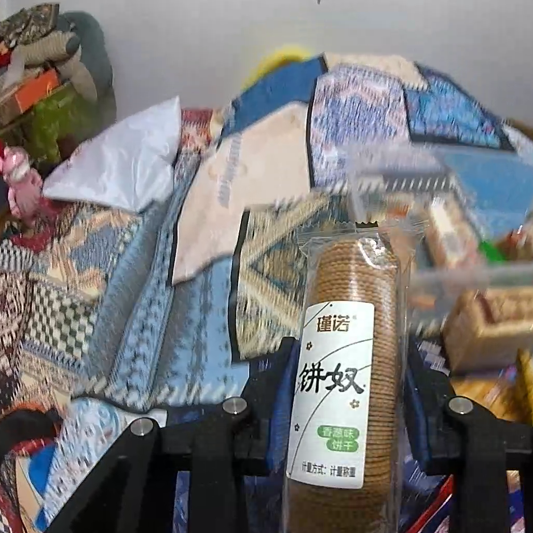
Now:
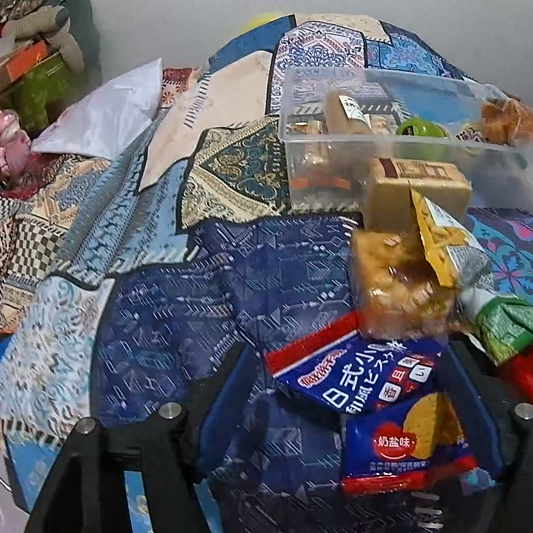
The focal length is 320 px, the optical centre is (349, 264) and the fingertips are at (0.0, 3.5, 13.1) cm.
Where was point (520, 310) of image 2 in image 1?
out of view
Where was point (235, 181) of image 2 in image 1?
[293, 291]
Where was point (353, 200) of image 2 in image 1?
[431, 319]
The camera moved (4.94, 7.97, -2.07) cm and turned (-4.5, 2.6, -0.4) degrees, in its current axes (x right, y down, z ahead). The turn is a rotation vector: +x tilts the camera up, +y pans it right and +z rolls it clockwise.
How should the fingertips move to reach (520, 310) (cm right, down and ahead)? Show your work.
In image 1: out of view, so can't triangulate
Estimated depth ≈ 14.7 cm
Right of the camera ≈ 8.8 cm
Down from the camera ≈ 2.4 cm
Offset = (right, down, depth) − fingertips = (8.8, 2.4, 14.7) − (0.0, 3.5, 13.1) = (8.8, -1.1, 1.6) cm
Between the fingers? no
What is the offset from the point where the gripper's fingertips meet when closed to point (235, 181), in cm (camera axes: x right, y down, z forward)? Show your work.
In image 1: (293, 291)
Lens distortion: too large to triangulate
Estimated depth ≈ 28.0 cm
Right of the camera ≈ -10.8 cm
Down from the camera ≈ -7.8 cm
Offset = (right, down, depth) − fingertips = (-10.8, -7.8, 28.0) − (0.0, 3.5, 13.1) = (-10.8, -11.3, 14.9) cm
Between the fingers? no
